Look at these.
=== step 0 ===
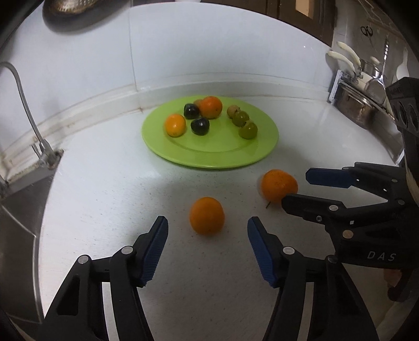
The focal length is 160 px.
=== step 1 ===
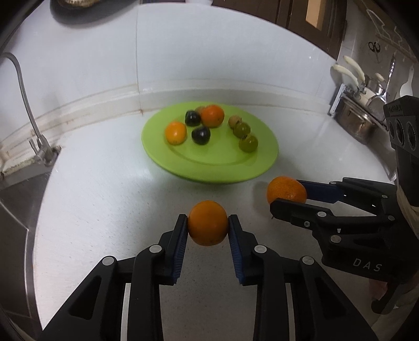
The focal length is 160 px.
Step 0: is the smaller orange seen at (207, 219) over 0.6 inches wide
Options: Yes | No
Yes

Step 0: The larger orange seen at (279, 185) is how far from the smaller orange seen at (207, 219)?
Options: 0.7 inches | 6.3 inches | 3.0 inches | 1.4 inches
3.0 inches

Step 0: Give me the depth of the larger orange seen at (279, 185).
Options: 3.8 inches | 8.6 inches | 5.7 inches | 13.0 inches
5.7 inches

